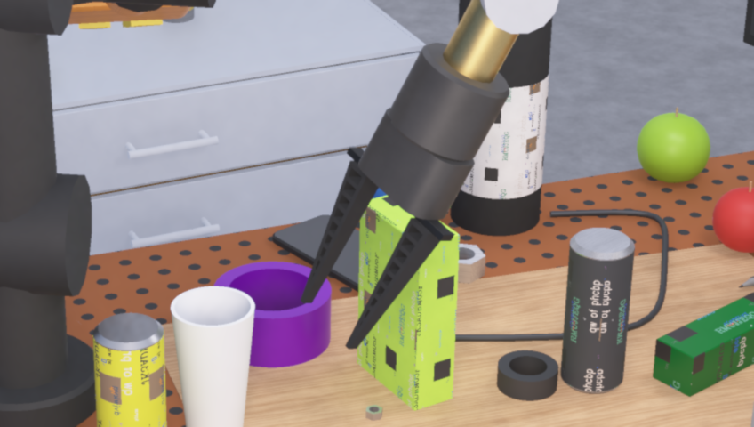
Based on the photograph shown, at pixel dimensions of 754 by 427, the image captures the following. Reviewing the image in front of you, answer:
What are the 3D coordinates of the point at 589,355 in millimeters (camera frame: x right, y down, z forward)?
(176, 117, 1720)

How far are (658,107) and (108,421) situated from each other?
283.5 cm

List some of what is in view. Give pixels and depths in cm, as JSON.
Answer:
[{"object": "cup", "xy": [213, 354], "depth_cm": 162.0}, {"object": "nut", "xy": [373, 413], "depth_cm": 169.4}]

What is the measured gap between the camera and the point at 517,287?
1904mm

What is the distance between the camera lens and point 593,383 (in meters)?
1.732

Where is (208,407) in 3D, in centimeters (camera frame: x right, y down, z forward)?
(-13.4, 15.4, 164.8)

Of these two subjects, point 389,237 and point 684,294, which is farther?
point 684,294

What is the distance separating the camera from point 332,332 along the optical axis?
5.984 feet

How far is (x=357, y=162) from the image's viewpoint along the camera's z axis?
5.072ft

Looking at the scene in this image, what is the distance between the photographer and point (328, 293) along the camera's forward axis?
1788 mm

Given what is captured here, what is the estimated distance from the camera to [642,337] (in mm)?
1828

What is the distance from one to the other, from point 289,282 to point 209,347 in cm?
22.3

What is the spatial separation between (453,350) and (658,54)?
2907 millimetres

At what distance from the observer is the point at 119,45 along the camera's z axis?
280.1 cm

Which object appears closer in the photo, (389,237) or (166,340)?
(389,237)

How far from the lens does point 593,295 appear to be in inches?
66.74

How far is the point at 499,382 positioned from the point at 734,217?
1.108 feet
